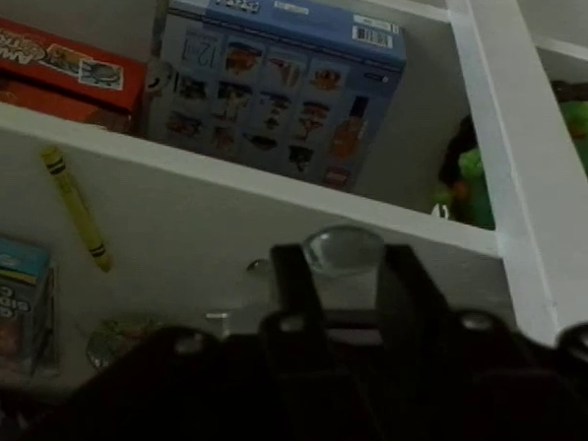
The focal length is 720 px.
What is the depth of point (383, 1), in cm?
60.1
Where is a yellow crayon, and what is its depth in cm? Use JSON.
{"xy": [50, 155], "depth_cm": 37.3}
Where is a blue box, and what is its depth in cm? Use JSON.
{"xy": [278, 66], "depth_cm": 57.5}
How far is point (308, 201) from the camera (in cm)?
38.0
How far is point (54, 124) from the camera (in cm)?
38.4
